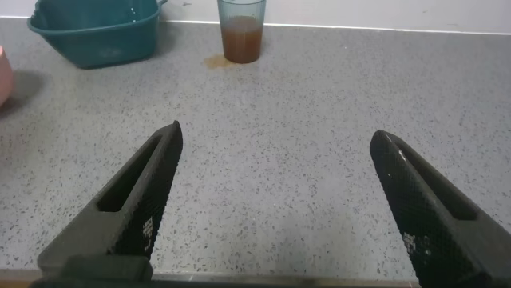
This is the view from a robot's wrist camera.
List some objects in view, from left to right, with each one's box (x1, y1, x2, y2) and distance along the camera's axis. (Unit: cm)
teal plastic basket: [27, 0, 167, 68]; 39.6 cm
clear plastic cup: [217, 0, 266, 63]; 42.9 cm

